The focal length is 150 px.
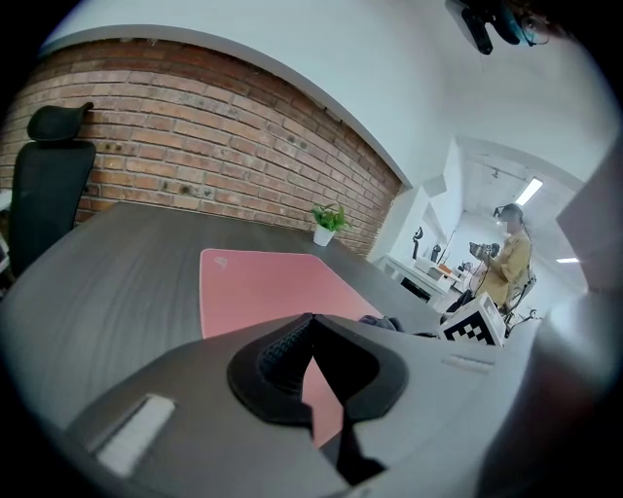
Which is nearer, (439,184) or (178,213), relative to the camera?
(178,213)

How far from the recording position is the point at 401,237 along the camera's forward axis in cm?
130.7

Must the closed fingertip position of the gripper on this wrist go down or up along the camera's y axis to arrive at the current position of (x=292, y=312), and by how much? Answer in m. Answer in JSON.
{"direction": "down", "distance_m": 0.081}

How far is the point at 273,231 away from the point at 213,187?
328 millimetres

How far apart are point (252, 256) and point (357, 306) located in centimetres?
32.6

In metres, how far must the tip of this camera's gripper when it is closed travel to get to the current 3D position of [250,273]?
0.27

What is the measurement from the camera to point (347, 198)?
37.93 inches

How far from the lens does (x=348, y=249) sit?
88.4 cm

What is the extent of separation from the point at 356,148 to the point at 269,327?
3.403 ft

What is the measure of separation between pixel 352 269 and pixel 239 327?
1.607 feet

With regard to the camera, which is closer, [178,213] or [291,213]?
[178,213]

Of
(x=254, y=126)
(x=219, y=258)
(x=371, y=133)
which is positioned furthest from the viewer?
(x=371, y=133)

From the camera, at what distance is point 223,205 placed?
1.925 ft

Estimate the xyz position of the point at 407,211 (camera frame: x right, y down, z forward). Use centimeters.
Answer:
(86.7, -30.7, 120.7)

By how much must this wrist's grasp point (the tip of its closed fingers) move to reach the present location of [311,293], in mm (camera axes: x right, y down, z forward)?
(-14, 68, 244)

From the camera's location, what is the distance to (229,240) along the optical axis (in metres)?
0.43

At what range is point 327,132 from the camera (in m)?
0.68

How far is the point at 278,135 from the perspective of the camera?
570 millimetres

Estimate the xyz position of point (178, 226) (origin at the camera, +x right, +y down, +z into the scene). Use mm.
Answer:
(-437, -60, 375)

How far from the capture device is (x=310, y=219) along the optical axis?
877mm

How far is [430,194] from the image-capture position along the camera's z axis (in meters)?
1.26

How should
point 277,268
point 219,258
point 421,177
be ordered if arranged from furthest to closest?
point 421,177 → point 277,268 → point 219,258

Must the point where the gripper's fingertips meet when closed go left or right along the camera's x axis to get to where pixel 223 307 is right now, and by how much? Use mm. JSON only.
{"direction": "left", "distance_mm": 162}

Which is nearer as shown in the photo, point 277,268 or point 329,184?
point 277,268

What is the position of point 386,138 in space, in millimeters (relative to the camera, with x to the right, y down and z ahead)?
(452, -655, 733)

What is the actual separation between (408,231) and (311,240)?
3.681 ft

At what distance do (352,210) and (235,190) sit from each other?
2.585 ft
